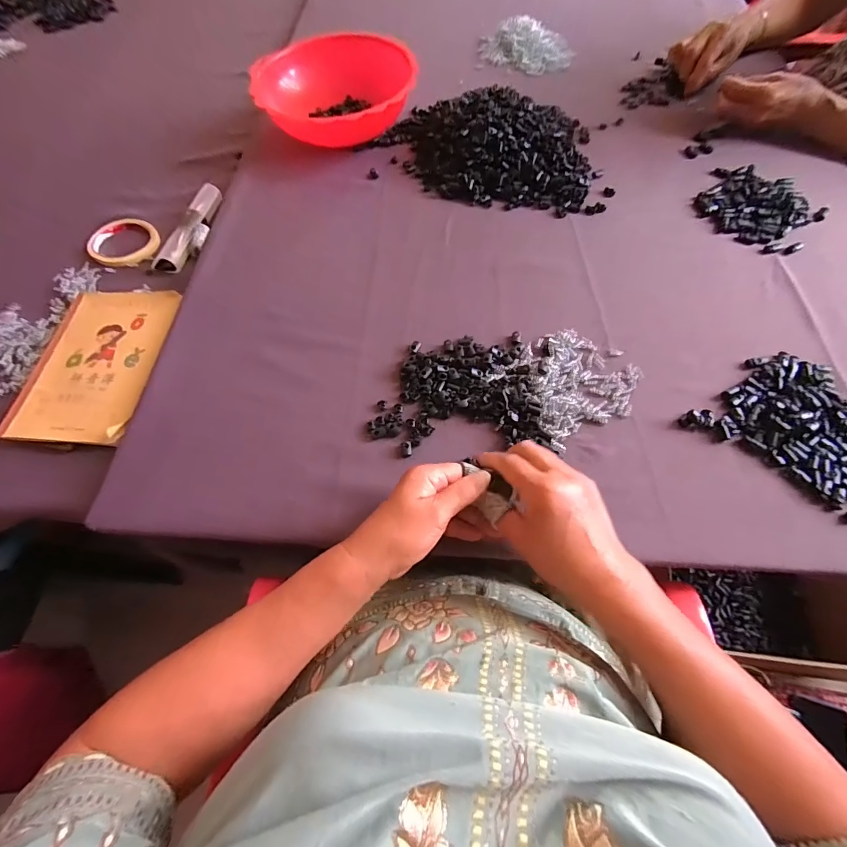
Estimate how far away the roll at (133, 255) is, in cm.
58.7
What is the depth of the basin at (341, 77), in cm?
65.7
